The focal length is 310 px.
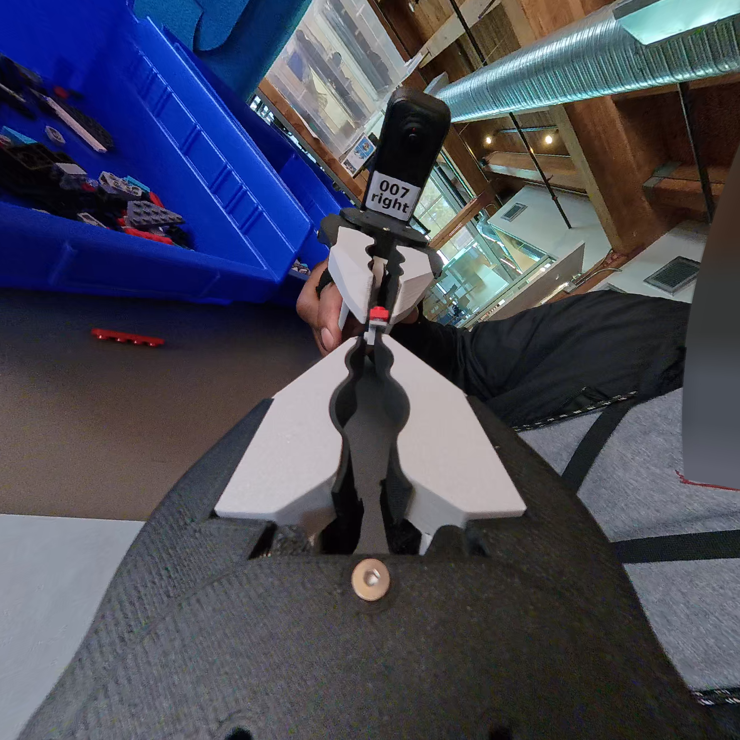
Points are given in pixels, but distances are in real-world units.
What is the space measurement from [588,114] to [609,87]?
125.2cm

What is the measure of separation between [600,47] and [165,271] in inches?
119.66

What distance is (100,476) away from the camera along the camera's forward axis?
0.422 feet

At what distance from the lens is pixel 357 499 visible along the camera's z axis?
0.784 feet

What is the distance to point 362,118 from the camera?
1.335 metres

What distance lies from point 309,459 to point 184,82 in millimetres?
355

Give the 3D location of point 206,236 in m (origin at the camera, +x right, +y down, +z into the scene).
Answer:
(-0.141, -0.115, 0.268)

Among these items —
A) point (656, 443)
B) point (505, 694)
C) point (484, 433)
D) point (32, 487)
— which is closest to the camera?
point (505, 694)

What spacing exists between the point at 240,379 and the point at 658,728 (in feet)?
0.765

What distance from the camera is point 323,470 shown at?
0.238ft

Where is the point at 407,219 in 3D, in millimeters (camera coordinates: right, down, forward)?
(33, -130, 269)

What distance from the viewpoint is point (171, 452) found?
0.156m

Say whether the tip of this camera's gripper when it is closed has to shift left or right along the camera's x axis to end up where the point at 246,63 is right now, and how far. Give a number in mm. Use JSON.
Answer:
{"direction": "left", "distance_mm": 153}

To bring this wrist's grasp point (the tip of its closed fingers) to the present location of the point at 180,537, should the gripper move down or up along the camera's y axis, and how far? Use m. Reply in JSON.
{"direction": "down", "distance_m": 0.048}

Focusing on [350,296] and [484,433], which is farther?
[350,296]

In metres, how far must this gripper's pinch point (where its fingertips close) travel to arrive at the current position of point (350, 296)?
0.024

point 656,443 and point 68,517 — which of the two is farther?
point 656,443

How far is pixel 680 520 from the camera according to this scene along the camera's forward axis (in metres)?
0.221

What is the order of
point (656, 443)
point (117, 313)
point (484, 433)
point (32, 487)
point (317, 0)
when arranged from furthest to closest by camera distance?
point (317, 0)
point (656, 443)
point (117, 313)
point (32, 487)
point (484, 433)

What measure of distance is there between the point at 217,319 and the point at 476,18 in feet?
18.027

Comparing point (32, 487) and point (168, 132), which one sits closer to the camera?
point (32, 487)

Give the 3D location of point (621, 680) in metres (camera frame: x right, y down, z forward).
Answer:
(0.033, 0.040, 0.040)

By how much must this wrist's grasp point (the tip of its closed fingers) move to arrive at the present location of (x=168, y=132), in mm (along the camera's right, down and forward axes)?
(-177, -192, 120)

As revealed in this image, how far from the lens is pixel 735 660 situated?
0.564 ft

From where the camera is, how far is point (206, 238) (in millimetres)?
269

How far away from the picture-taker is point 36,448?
0.391 ft

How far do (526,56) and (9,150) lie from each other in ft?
12.399
